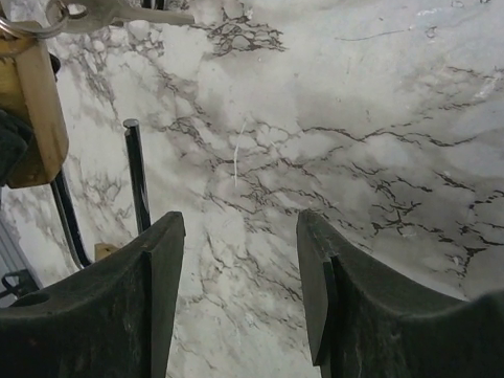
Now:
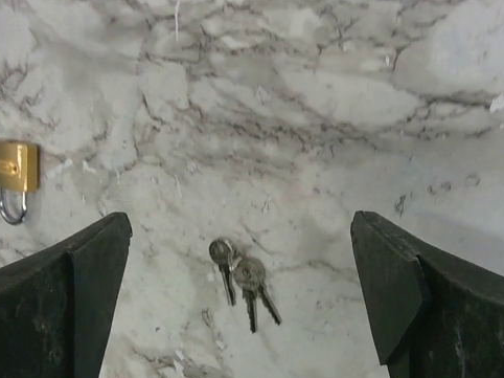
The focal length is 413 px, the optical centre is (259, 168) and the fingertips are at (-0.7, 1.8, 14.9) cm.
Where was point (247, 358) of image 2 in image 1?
out of view
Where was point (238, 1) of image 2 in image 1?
[292, 158]
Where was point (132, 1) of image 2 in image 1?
[198, 139]
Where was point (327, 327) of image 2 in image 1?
out of view
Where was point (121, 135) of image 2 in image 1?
[190, 267]
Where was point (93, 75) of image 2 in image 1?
[168, 203]
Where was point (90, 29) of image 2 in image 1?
[166, 159]
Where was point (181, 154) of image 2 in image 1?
[240, 302]
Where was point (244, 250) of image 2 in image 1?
out of view
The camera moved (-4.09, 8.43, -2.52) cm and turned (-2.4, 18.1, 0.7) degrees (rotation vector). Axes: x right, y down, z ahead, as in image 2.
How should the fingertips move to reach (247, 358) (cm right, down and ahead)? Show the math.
In image 1: out of view, so can't triangulate
Estimated depth ≈ 26.5 cm
Right of the camera = (x - centre x) * depth / focal length = (247 - 259) * 26.5 / 413 = -0.8 cm
Down from the camera = (y - centre y) * depth / focal length = (358 - 168) * 26.5 / 413 = 12.2 cm
From the fingertips = (right, down, depth) - fingertips = (-0.8, 12.2, 26.5) - (-0.7, 1.8, 14.9) = (-0.1, 10.4, 11.6) cm
Between the fingers? no
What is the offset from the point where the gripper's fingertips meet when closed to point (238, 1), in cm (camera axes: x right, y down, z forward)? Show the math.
In image 1: (292, 158)
Lens distortion: small
Corrected for the turn = (292, 158) rotated by (2.4, -18.1, -0.7) degrees = (159, 140)
Parallax in y = 140 - 1 = 139 px
Pixels from centre = 140 - 168 = -28 px
Depth = (focal length * move down - pixels from centre * move ahead) / parallax = (413 * 8.43 - (-28) * (-2.52)) / 139 = (3481.59 - 70.56) / 139 = 3411.03 / 139 = 24.5 cm
Right of the camera = (x - centre x) * depth / focal length = (238 - 259) * 24.5 / 413 = -1.2 cm
Down from the camera = (y - centre y) * depth / focal length = (1 - 168) * 24.5 / 413 = -9.9 cm
From the fingertips = (right, down, depth) - fingertips = (-1.2, -9.9, 24.5) - (-0.7, 1.8, 14.9) = (-0.5, -11.7, 9.6) cm
Between the fingers? no
